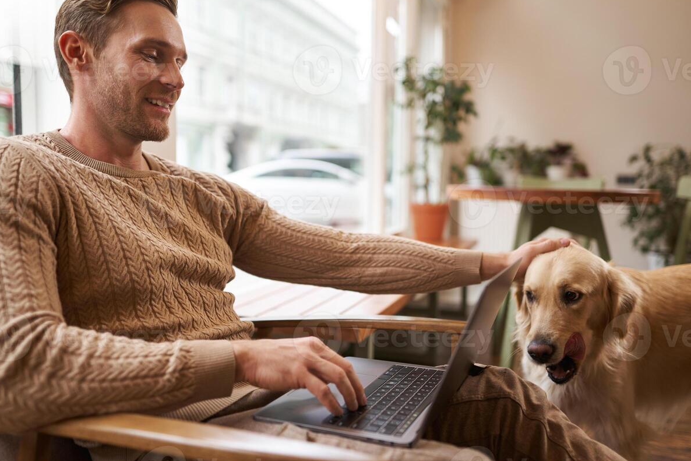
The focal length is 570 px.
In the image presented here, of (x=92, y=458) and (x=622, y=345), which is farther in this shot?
(x=622, y=345)

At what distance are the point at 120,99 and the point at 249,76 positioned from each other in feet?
5.07

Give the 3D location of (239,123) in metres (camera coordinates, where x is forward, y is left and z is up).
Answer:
(2.58, 0.48, 0.48)

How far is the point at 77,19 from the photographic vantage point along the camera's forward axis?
1149 millimetres

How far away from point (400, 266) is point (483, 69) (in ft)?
14.9

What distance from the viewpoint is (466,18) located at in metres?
5.49

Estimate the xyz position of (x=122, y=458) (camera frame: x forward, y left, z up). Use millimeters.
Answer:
(932, 358, -367)

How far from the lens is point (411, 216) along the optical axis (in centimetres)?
402

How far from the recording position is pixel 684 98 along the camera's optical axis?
4.90m

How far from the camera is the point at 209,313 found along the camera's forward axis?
3.90 ft

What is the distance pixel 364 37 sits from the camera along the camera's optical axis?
11.8ft

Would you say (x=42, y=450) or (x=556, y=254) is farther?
(x=556, y=254)

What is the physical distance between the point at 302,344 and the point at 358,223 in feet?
9.65

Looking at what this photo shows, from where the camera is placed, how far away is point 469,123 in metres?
5.27

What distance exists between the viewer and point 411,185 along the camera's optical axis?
4.55 m

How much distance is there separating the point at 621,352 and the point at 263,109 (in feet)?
6.31

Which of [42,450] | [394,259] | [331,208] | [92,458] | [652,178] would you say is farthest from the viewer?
[652,178]

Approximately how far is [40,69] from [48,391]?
1.10m

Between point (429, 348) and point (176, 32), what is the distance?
2.65 meters

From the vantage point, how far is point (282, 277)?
151 cm

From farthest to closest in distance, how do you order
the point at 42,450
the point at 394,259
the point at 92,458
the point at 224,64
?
the point at 224,64, the point at 394,259, the point at 92,458, the point at 42,450

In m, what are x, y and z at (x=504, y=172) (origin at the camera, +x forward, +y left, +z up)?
(5.37, -1.51, 0.55)

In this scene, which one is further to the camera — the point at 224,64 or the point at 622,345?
the point at 224,64
